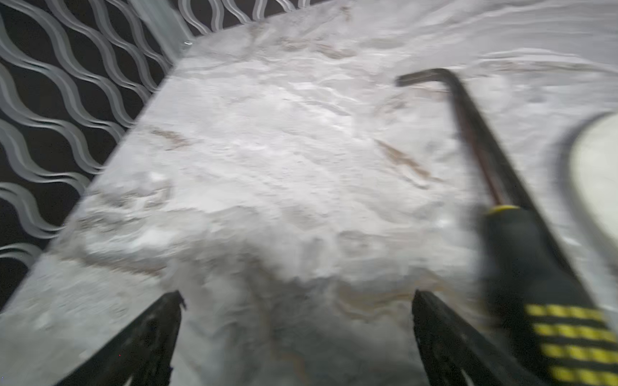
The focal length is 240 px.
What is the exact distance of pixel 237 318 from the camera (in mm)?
137

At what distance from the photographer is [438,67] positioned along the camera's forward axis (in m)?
0.203

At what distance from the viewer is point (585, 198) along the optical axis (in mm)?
117

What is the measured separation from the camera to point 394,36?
24.4 cm

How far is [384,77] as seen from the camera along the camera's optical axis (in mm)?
213

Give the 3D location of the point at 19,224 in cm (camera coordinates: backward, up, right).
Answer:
(-23.1, -2.9, -28.8)

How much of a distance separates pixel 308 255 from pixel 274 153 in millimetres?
87

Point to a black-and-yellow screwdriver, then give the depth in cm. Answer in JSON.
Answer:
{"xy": [542, 287], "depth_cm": 9.4}

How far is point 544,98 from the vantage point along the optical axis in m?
0.163

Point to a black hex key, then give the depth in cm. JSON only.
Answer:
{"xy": [474, 137], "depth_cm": 15.3}

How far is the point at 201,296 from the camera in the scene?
0.487 ft

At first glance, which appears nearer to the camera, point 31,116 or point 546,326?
point 546,326

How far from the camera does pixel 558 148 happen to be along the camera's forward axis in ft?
0.467

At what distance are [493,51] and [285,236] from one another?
0.219 m

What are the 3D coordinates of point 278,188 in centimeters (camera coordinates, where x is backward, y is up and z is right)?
(-17.7, 0.4, -2.3)

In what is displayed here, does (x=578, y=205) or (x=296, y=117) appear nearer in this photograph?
(x=578, y=205)

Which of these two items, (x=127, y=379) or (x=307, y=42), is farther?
(x=307, y=42)

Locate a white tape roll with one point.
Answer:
[617,178]

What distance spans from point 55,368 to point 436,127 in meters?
0.280

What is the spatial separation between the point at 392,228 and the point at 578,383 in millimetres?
78
